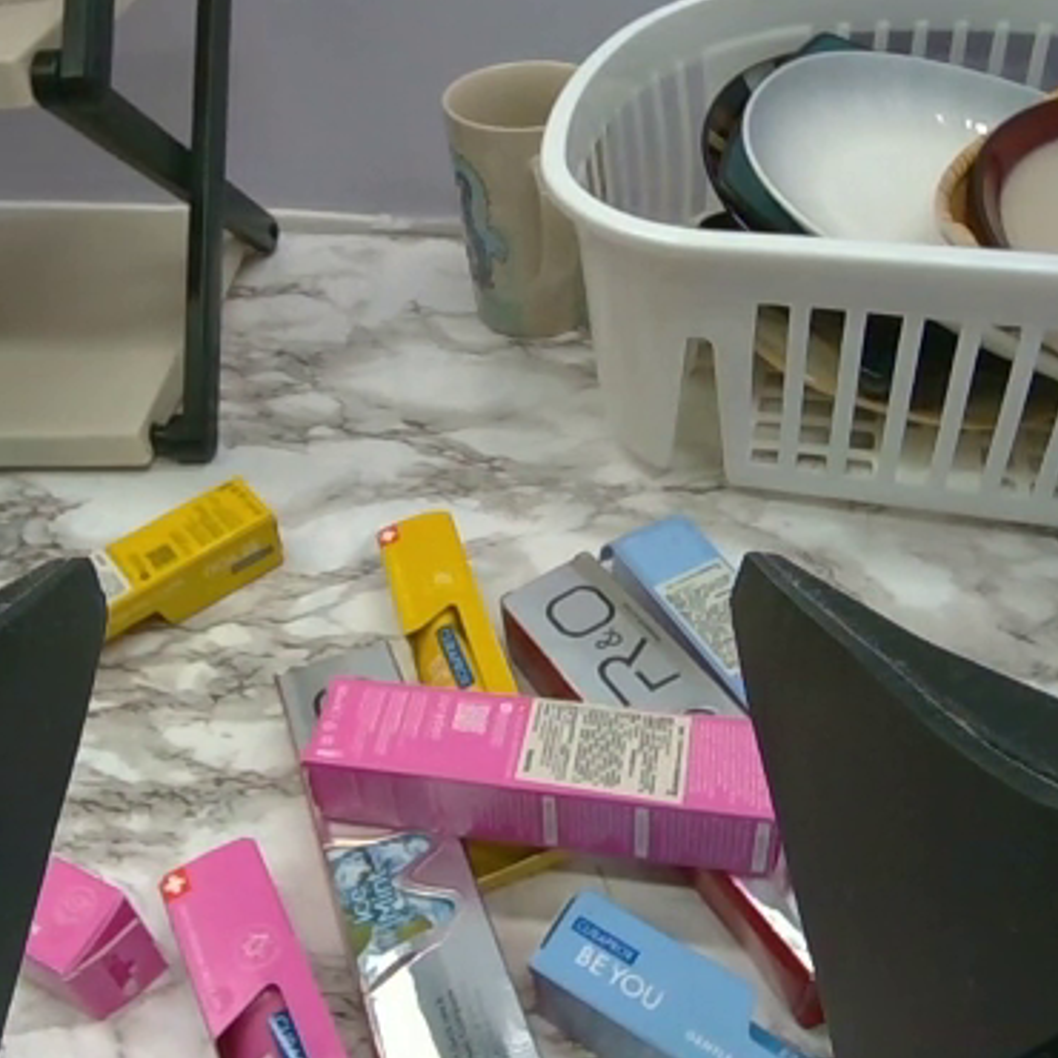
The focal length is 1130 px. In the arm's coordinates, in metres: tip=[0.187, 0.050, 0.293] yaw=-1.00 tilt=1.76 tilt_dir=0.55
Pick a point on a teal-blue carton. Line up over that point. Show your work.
Teal-blue carton: at (661, 1013)
Where the gripper would land: below the picture
Offset right in the picture ≈ 0.045 m
Offset up in the picture ≈ 0.050 m
Picture right, in the arm's axes = (cos(yaw), sin(yaw)) = (cos(-1.00), sin(-1.00)) = (0.540, -0.841)
Picture up, in the arm's axes = (-sin(yaw), cos(yaw)) = (0.841, 0.540)
Move = offset right × picture right + offset up × picture up = 0.045 × (0.540, -0.841) + 0.050 × (0.841, 0.540) = (0.066, -0.011) m
Goal = tip + move = (0.187, 0.050) + (0.066, -0.011) = (0.253, 0.039) m
Distance to move = √(0.066² + (-0.011)²) = 0.067 m
Lined up before the move (within 0.02 m)? 0.067 ≥ 0.02, so no
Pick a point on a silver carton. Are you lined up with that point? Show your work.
Silver carton: at (458, 1056)
Where the gripper would land: below the picture
Offset right in the picture ≈ -0.018 m
Offset up in the picture ≈ 0.041 m
Picture right, in the arm's axes = (cos(yaw), sin(yaw)) = (cos(-1.00), sin(-1.00)) = (0.540, -0.841)
Picture up, in the arm's axes = (-sin(yaw), cos(yaw)) = (0.841, 0.540)
Move = offset right × picture right + offset up × picture up = -0.018 × (0.540, -0.841) + 0.041 × (0.841, 0.540) = (0.025, 0.037) m
Goal = tip + move = (0.187, 0.050) + (0.025, 0.037) = (0.212, 0.087) m
Distance to move = √(0.025² + 0.037²) = 0.045 m
Lined up (within 0.02 m)? 0.045 ≥ 0.02, so no
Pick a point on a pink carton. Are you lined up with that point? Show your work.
Pink carton: at (470, 764)
Where the gripper would land: below the picture
Offset right in the picture ≈ -0.009 m
Offset up in the picture ≈ 0.119 m
Picture right, in the arm's axes = (cos(yaw), sin(yaw)) = (cos(-1.00), sin(-1.00)) = (0.540, -0.841)
Picture up, in the arm's axes = (-sin(yaw), cos(yaw)) = (0.841, 0.540)
Move = offset right × picture right + offset up × picture up = -0.009 × (0.540, -0.841) + 0.119 × (0.841, 0.540) = (0.095, 0.072) m
Goal = tip + move = (0.187, 0.050) + (0.095, 0.072) = (0.282, 0.122) m
Distance to move = √(0.095² + 0.072²) = 0.119 m
Lined up (within 0.02 m)? 0.119 ≥ 0.02, so no
